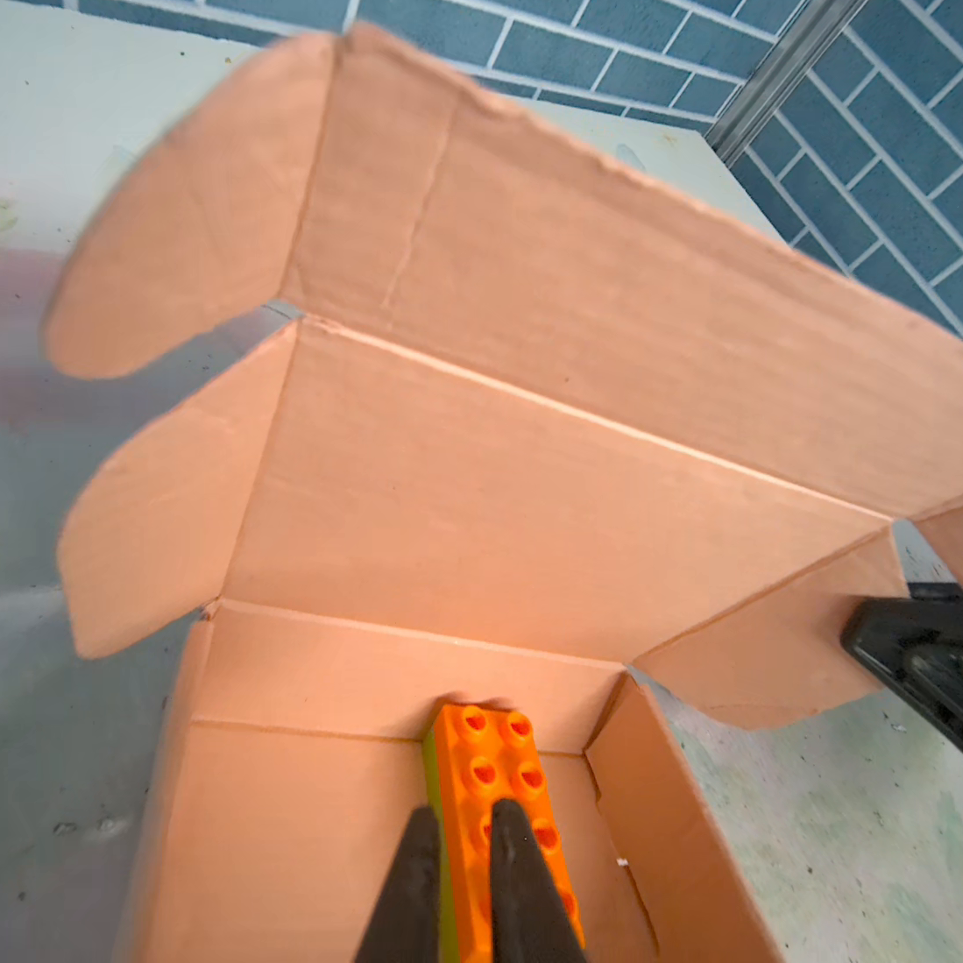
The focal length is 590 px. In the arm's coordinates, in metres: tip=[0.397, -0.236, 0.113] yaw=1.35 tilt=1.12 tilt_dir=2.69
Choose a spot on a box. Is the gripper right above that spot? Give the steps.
Box: pixel (581, 442)
Spot straight below the gripper: (310, 870)
Gap right in the image ≈ 0.013 m
Gap up in the image ≈ 0.057 m
Image right, in the arm's axes = (cos(yaw), sin(yaw)) = (cos(1.35), sin(1.35)) = (0.219, 0.976)
Image up, in the arm's axes = (-sin(yaw), cos(yaw)) = (-0.976, 0.219)
Move = gap right · image right + gap up · image up = 0.013 · (0.219, 0.976) + 0.057 · (-0.976, 0.219) = (-0.053, 0.025) m
New position = tip + move = (0.397, -0.236) + (-0.053, 0.025) = (0.344, -0.211) m
Distance to move = √((-0.053)² + 0.025²) = 0.059 m
Lined up (within 0.02 m)? 0.059 ≥ 0.02, so no
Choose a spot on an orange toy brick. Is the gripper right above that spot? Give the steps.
Orange toy brick: pixel (481, 749)
Spot straight below the gripper: (310, 870)
Gap right in the image ≈ 0.042 m
Gap up in the image ≈ 0.028 m
Image right, in the arm's axes = (cos(yaw), sin(yaw)) = (cos(1.35), sin(1.35)) = (0.219, 0.976)
Image up, in the arm's axes = (-sin(yaw), cos(yaw)) = (-0.976, 0.219)
Move = gap right · image right + gap up · image up = 0.042 · (0.219, 0.976) + 0.028 · (-0.976, 0.219) = (-0.018, 0.047) m
New position = tip + move = (0.397, -0.236) + (-0.018, 0.047) = (0.379, -0.189) m
Distance to move = √((-0.018)² + 0.047²) = 0.050 m
Lined up (within 0.02 m)? 0.050 ≥ 0.02, so no
